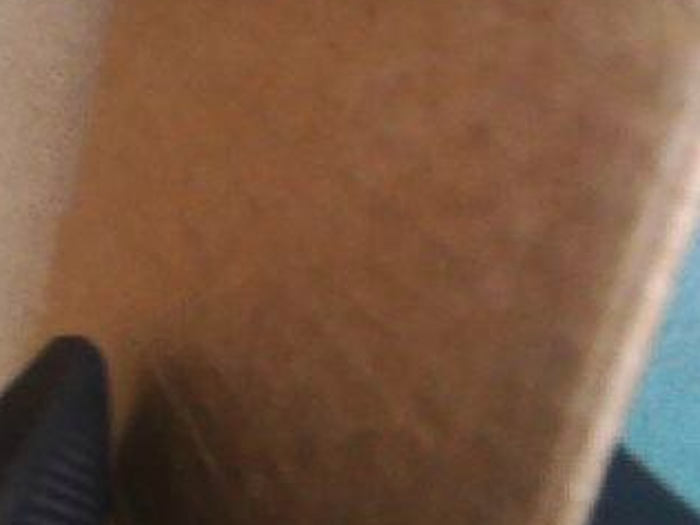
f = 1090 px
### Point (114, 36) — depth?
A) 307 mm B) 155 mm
B) 155 mm

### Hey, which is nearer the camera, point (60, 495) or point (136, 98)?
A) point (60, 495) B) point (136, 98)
A) point (60, 495)

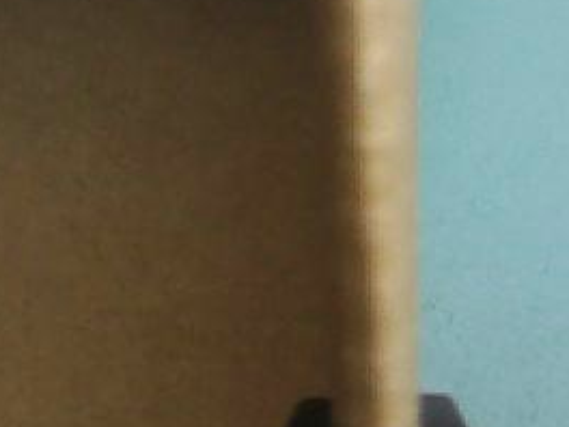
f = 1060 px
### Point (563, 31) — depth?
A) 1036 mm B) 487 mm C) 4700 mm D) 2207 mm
B) 487 mm

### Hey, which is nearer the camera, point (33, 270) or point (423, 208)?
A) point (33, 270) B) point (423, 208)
A) point (33, 270)

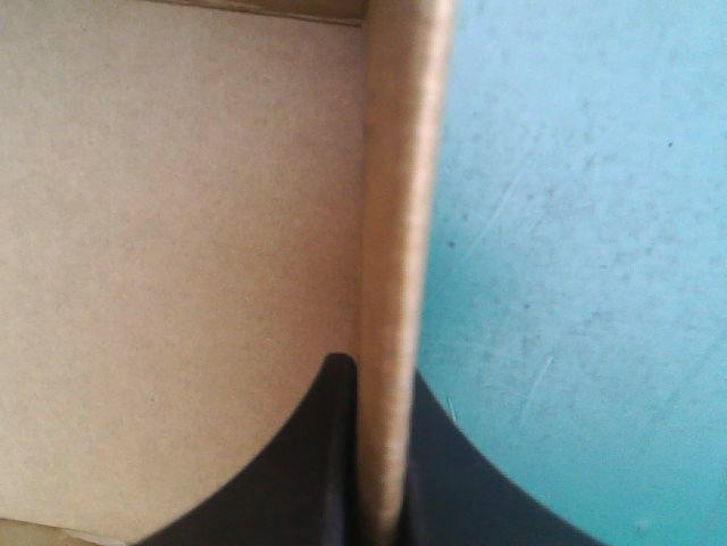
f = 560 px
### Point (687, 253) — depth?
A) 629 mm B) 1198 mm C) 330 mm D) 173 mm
D) 173 mm

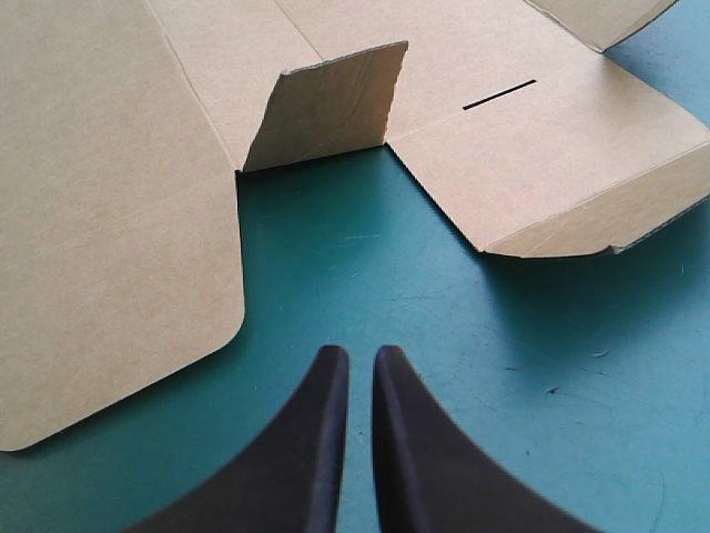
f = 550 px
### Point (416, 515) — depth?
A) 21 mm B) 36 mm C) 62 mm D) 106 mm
C) 62 mm

